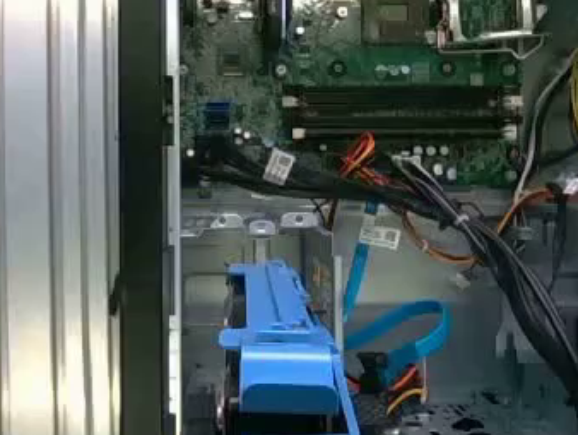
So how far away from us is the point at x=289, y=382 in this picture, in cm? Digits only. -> 12
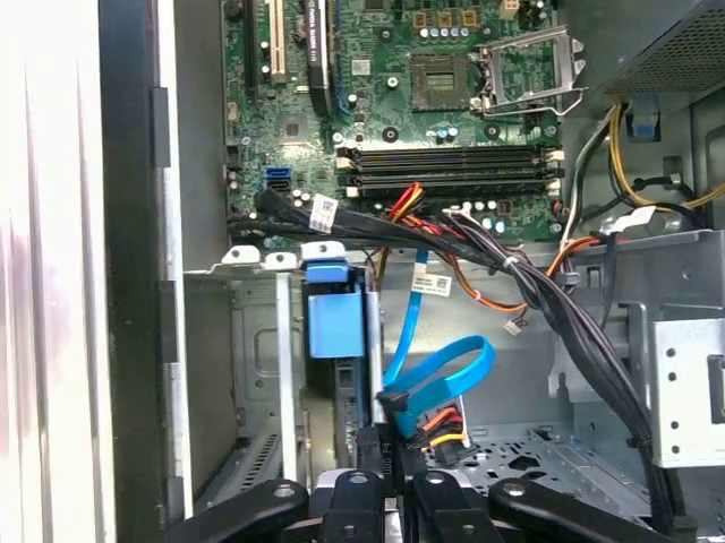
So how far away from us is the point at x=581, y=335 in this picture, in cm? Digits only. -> 23
